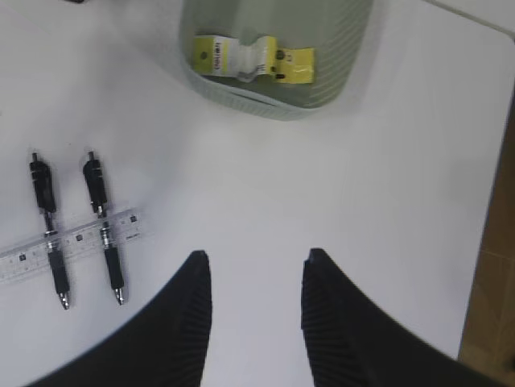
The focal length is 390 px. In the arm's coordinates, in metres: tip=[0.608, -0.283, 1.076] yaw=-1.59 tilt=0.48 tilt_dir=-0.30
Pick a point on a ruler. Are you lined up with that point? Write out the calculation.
Ruler: at (26, 260)
Where the gripper would land: (210, 212)
Error right in the image ≈ -0.165 m
Error up in the image ≈ -0.040 m
Image right, in the arm's axes = (cos(yaw), sin(yaw)) = (cos(-1.59), sin(-1.59)) = (-0.019, -1.000)
Image up, in the arm's axes = (-sin(yaw), cos(yaw)) = (1.000, -0.019)
Move = error right * image right + error up * image up = -0.165 * (-0.019, -1.000) + (-0.040) * (1.000, -0.019) = (-0.037, 0.166) m
Goal = tip + move = (0.608, -0.283) + (-0.037, 0.166) = (0.571, -0.117) m
Distance to move = sqrt((-0.037)^2 + 0.166^2) = 0.170 m
Lined up (within 0.02 m)? 0.170 >= 0.02, so no
